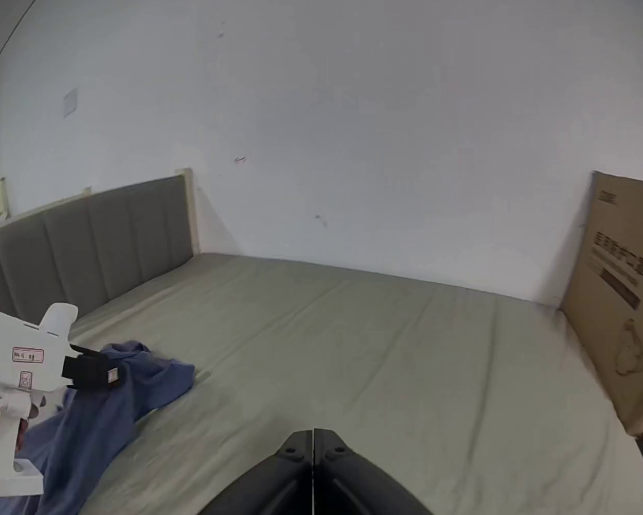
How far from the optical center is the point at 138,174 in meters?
1.285

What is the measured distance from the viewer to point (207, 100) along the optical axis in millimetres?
1046

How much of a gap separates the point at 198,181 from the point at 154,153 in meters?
0.321

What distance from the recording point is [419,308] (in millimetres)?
781

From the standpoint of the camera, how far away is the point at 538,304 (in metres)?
0.830

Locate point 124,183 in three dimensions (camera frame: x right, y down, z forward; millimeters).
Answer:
(-1048, -448, 1339)

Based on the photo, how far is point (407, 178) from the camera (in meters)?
0.907

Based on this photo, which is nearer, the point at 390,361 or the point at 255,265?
the point at 390,361

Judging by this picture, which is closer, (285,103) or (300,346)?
(300,346)

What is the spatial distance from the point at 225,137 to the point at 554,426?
1.322m

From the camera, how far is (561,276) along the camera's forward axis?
79.9cm

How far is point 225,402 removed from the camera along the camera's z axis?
438mm

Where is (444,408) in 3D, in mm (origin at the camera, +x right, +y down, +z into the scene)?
(218, 251, 428)

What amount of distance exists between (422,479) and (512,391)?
11.50 inches

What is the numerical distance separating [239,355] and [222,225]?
762 mm

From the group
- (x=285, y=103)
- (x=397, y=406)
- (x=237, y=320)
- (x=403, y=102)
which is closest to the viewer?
(x=397, y=406)

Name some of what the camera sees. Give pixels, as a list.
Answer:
- blue short-sleeved shirt [95, 431]

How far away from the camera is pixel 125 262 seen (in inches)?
34.41
